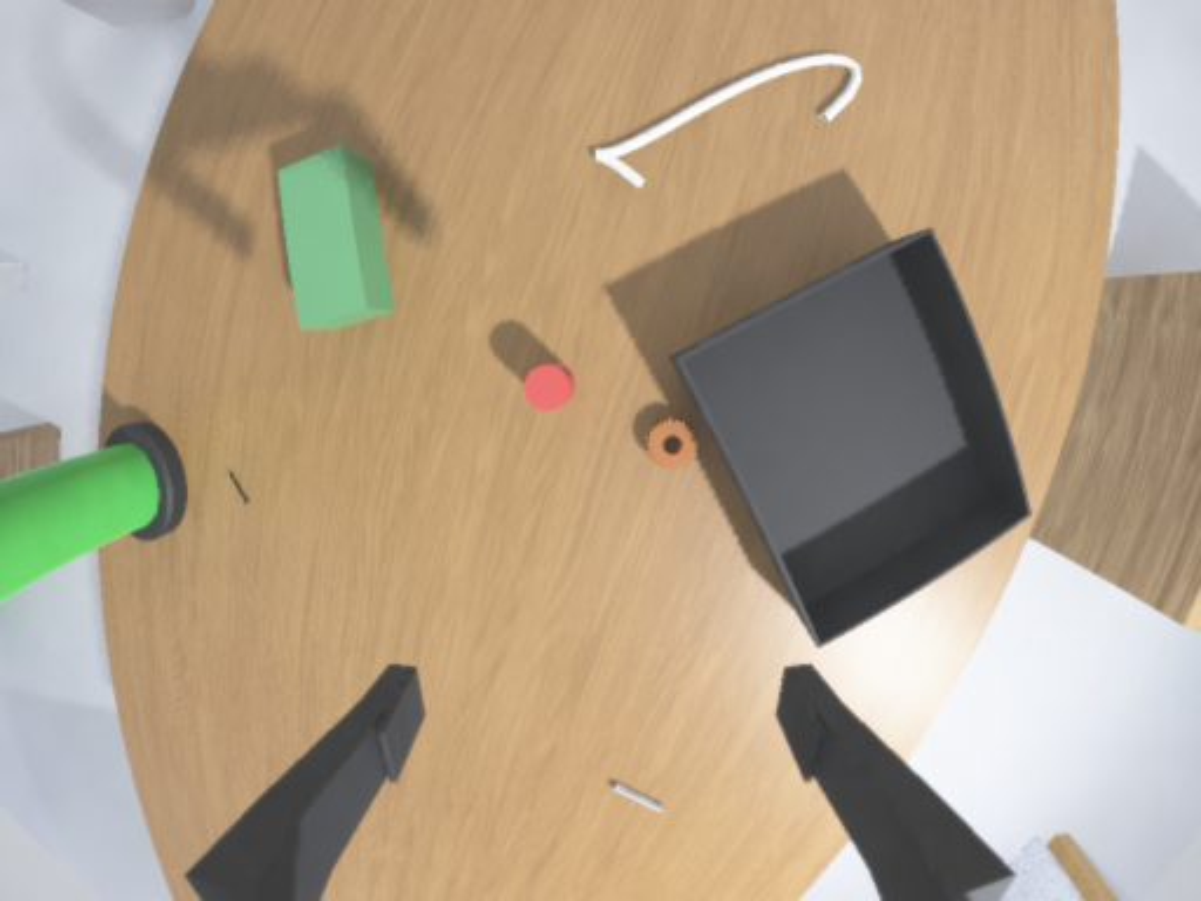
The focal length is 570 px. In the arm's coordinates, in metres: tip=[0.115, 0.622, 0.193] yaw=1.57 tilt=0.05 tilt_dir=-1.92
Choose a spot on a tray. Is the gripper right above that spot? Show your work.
Tray: pixel (862, 432)
Where the gripper would land: (615, 499)
Gap right in the image ≈ 0.145 m
Gap up in the image ≈ 0.040 m
Image right, in the arm's axes = (cos(yaw), sin(yaw)) = (cos(1.57), sin(1.57)) = (0.001, 1.000)
Image up, in the arm's axes = (-sin(yaw), cos(yaw)) = (-1.000, 0.001)
Move = gap right · image right + gap up · image up = 0.145 · (0.001, 1.000) + 0.040 · (-1.000, 0.001) = (-0.040, 0.145) m
New position = tip + move = (0.115, 0.622) + (-0.040, 0.145) = (0.075, 0.767) m
Length of the move = √((-0.040)² + 0.145²) = 0.150 m
Lined up (within 0.02 m)? 0.150 ≥ 0.02, so no
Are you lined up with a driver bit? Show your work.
Driver bit: pixel (636, 796)
Where the gripper would land: (615, 499)
Gap right in the image ≈ 0.017 m
Gap up in the image ≈ -0.228 m
Image right, in the arm's axes = (cos(yaw), sin(yaw)) = (cos(1.57), sin(1.57)) = (0.001, 1.000)
Image up, in the arm's axes = (-sin(yaw), cos(yaw)) = (-1.000, 0.001)
Move = gap right · image right + gap up · image up = 0.017 · (0.001, 1.000) + (-0.228) · (-1.000, 0.001) = (0.228, 0.017) m
New position = tip + move = (0.115, 0.622) + (0.228, 0.017) = (0.343, 0.639) m
Length of the move = √(0.228² + 0.017²) = 0.229 m
Lined up (within 0.02 m)? 0.229 ≥ 0.02, so no
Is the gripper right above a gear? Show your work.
Gear: pixel (681, 451)
Where the gripper would land: (615, 499)
Gap right in the image ≈ 0.036 m
Gap up in the image ≈ 0.030 m
Image right, in the arm's axes = (cos(yaw), sin(yaw)) = (cos(1.57), sin(1.57)) = (0.001, 1.000)
Image up, in the arm's axes = (-sin(yaw), cos(yaw)) = (-1.000, 0.001)
Move = gap right · image right + gap up · image up = 0.036 · (0.001, 1.000) + 0.030 · (-1.000, 0.001) = (-0.030, 0.036) m
New position = tip + move = (0.115, 0.622) + (-0.030, 0.036) = (0.085, 0.658) m
Length of the move = √((-0.030)² + 0.036²) = 0.047 m
Lined up (within 0.02 m)? 0.047 ≥ 0.02, so no
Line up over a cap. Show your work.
Cap: pixel (550, 385)
Where the gripper would land: (615, 499)
Gap right in the image ≈ -0.032 m
Gap up in the image ≈ 0.067 m
Image right, in the arm's axes = (cos(yaw), sin(yaw)) = (cos(1.57), sin(1.57)) = (0.001, 1.000)
Image up, in the arm's axes = (-sin(yaw), cos(yaw)) = (-1.000, 0.001)
Move = gap right · image right + gap up · image up = -0.032 · (0.001, 1.000) + 0.067 · (-1.000, 0.001) = (-0.067, -0.032) m
New position = tip + move = (0.115, 0.622) + (-0.067, -0.032) = (0.048, 0.590) m
Length of the move = √((-0.067)² + (-0.032)²) = 0.074 m
Lined up already (within 0.02 m)? 0.074 ≥ 0.02, so no
